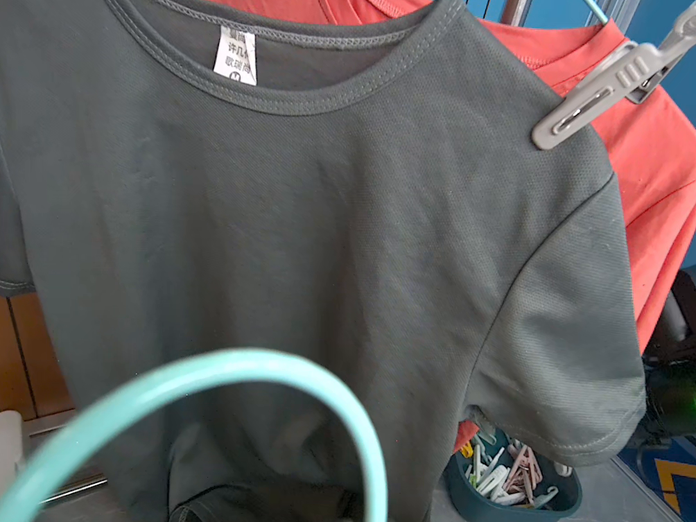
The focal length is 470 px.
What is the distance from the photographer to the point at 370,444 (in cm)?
7.9

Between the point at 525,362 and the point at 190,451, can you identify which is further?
the point at 190,451

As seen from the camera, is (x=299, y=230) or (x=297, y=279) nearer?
(x=299, y=230)

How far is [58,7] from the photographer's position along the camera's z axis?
277 millimetres

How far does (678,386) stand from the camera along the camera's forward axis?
367 mm

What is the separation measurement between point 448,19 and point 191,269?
238 millimetres

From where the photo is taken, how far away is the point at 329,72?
254mm

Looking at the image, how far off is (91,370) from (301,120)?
269mm

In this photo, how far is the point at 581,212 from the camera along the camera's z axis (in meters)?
0.229

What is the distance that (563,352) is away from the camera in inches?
10.51

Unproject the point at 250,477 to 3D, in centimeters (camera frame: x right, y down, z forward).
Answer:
(-10.8, 22.8, 51.6)

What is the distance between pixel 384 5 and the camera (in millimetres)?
322

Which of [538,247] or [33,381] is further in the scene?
[33,381]

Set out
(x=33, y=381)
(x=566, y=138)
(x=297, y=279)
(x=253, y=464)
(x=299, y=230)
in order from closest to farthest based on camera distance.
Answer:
(x=566, y=138)
(x=299, y=230)
(x=297, y=279)
(x=253, y=464)
(x=33, y=381)

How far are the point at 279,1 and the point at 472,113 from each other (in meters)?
0.187

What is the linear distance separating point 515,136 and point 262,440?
0.339 meters

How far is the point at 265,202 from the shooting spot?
0.297 metres

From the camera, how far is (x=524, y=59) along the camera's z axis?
0.301 metres

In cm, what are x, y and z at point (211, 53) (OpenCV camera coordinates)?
(-7.6, -10.9, 27.0)

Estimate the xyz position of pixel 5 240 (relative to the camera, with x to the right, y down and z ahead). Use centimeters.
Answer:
(-25.1, -1.4, 35.4)

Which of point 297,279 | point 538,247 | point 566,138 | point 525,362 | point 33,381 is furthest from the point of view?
point 33,381

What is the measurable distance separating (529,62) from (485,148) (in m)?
0.103

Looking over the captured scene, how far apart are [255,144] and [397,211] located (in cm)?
9.2
